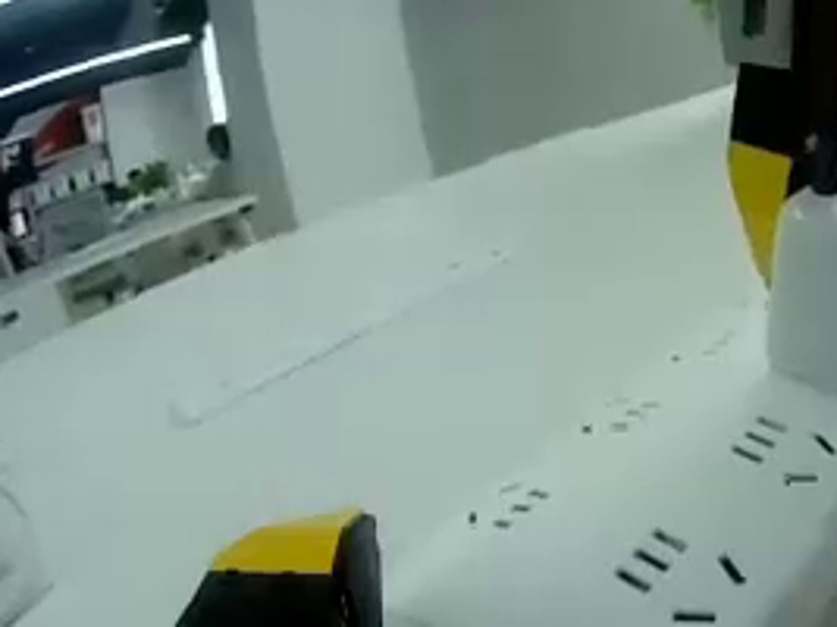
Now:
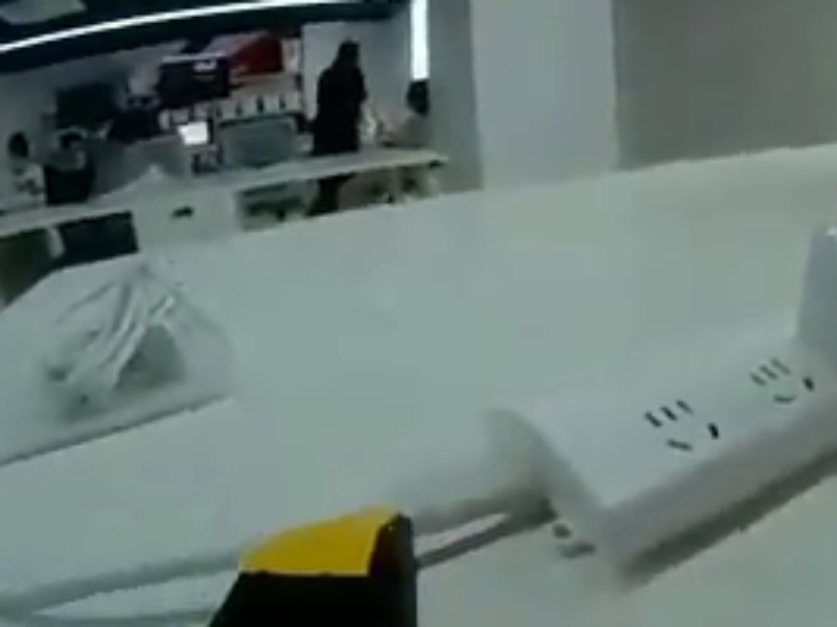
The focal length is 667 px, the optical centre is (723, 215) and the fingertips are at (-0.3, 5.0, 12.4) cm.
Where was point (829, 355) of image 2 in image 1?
[826, 389]
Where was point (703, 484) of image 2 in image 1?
out of view
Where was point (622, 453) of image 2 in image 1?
out of view
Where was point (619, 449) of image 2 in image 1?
out of view
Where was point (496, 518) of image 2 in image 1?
out of view
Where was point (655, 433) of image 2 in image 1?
[648, 605]
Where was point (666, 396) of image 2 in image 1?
[633, 527]
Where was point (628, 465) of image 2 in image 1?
out of view
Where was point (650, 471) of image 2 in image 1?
out of view
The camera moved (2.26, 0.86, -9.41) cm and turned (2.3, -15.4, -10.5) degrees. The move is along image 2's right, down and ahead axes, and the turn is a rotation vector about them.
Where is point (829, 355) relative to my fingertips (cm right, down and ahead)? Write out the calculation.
Same point in image 1: (826, 389)
Lens distortion: small
Corrected for the turn = (826, 389) rotated by (-2.3, 15.4, 10.5) degrees = (983, 467)
Parallax in x = 983 - 829 = 154 px
Pixels from centre = 983 - 723 = 260 px
Depth = (focal length × move right - pixels from centre × move ahead) / parallax = (667 × 2.26 - 260 × (-9.41)) / 154 = (1507.42 - (-2446.6)) / 154 = 3954.02 / 154 = 25.7 cm
Right of the camera ≈ 4.2 cm
Down from the camera ≈ 5.5 cm
From the fingertips = (right, down, depth) - fingertips = (4.2, 5.5, 25.7) - (-0.3, 5.0, 12.4) = (4.5, 0.5, 13.3) cm
Between the fingers? no
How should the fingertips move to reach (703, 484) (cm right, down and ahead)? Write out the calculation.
Same point in image 1: out of view, so can't triangulate
Depth ≈ 19.1 cm
Right of the camera ≈ -0.6 cm
Down from the camera ≈ 8.2 cm
From the fingertips = (right, down, depth) - fingertips = (-0.6, 8.2, 19.1) - (-0.3, 5.0, 12.4) = (-0.3, 3.2, 6.7) cm
Between the fingers? no
